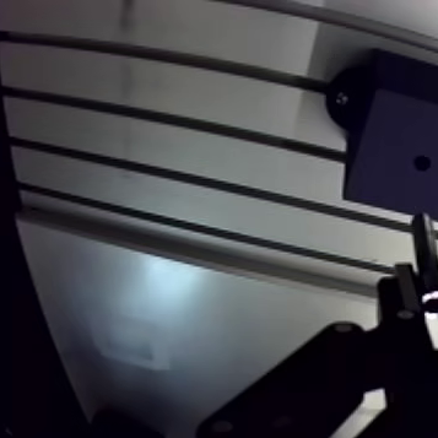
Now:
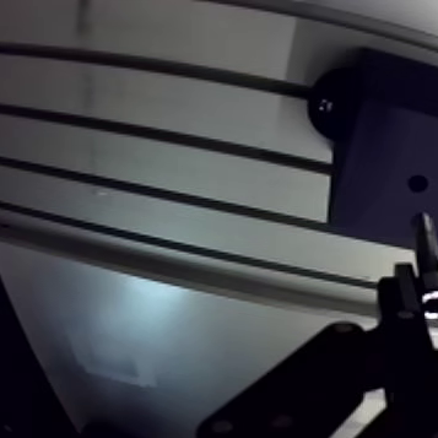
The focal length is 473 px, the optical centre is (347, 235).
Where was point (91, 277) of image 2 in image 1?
[115, 258]
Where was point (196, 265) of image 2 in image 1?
[217, 247]
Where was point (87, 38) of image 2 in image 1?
[130, 34]
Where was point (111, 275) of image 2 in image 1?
[134, 256]
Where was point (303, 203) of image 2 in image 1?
[320, 188]
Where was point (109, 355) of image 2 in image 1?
[127, 337]
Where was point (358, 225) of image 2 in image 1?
[370, 200]
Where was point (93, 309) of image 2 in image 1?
[115, 291]
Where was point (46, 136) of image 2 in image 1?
[83, 123]
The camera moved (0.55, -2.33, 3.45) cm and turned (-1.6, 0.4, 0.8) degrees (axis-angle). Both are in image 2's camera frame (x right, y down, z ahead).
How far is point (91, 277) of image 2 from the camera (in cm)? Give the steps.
In image 1: (115, 258)
Lens distortion: too large to triangulate
Depth by eye ≈ 36.7 cm
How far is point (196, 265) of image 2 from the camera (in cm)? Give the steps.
In image 1: (217, 247)
Lens distortion: too large to triangulate
Depth by eye ≈ 37.1 cm
